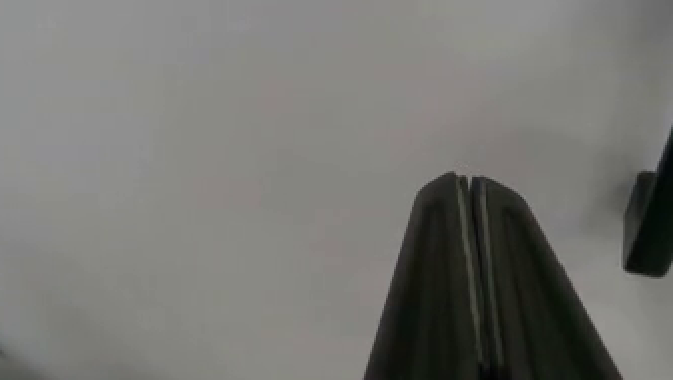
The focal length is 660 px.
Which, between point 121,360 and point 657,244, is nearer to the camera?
point 657,244

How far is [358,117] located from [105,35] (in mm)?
72

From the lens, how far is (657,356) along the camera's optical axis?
209 millimetres

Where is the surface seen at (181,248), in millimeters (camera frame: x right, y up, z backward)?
(-59, -23, -261)

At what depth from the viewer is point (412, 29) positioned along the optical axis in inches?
5.87

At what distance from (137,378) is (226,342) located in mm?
108

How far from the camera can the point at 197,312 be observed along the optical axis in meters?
0.298

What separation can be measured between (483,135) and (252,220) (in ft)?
0.312

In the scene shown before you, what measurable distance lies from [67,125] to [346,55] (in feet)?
0.356

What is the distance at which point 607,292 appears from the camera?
0.637 feet

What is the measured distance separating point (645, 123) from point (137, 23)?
13.0 cm

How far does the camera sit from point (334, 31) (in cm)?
15.7

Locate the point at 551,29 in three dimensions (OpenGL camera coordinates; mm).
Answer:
(46, 34, -137)

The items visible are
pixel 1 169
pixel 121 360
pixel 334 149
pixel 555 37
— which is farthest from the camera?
pixel 121 360

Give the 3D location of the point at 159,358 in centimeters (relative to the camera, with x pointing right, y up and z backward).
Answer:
(-9.3, -9.0, -35.8)

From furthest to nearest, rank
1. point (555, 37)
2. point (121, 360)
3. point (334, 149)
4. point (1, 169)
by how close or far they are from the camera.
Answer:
point (121, 360), point (1, 169), point (334, 149), point (555, 37)

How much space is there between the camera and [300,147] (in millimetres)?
193

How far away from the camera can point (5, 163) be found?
10.04 inches

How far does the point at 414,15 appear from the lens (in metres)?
0.146

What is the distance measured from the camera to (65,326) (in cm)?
36.3

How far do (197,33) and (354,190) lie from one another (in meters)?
0.062

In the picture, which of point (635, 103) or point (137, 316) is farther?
point (137, 316)

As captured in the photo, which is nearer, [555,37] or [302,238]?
[555,37]
